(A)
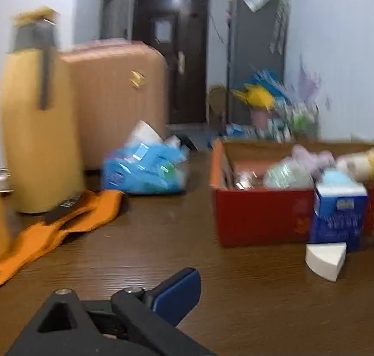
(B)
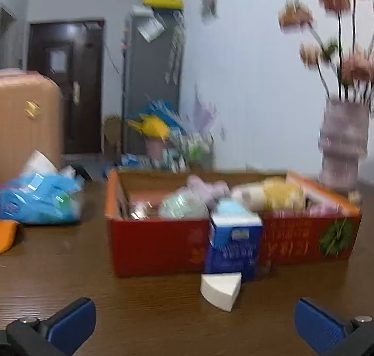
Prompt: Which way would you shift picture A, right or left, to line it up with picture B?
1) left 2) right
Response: 1

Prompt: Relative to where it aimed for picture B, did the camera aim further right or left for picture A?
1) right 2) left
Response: 2

